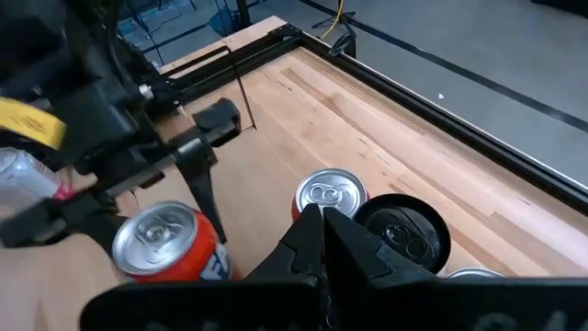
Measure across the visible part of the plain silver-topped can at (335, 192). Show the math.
Real size ~ 5.5 cm
Edges: (295, 195), (367, 191)
Size in pixels = sqrt((367 - 295)**2 + (195 - 191)**2) = 72 px
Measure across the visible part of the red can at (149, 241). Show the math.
Real size ~ 6.7 cm
Edges: (113, 242), (217, 240)
Size in pixels = sqrt((217 - 113)**2 + (242 - 240)**2) = 104 px
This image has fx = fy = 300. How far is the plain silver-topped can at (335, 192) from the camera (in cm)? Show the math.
Depth = focal length * real size / size in pixels = 300 * 5.5 / 72 = 22.9 cm
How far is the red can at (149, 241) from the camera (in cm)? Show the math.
Depth = focal length * real size / size in pixels = 300 * 6.7 / 104 = 19.3 cm
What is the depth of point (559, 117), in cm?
156.5
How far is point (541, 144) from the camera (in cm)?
147.0
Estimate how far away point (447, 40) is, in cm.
216.9
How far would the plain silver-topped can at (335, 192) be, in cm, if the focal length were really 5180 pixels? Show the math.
Depth = focal length * real size / size in pixels = 5180 * 5.5 / 72 = 395.7 cm
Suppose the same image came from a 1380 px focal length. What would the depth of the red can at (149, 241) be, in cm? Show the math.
Depth = focal length * real size / size in pixels = 1380 * 6.7 / 104 = 88.9 cm
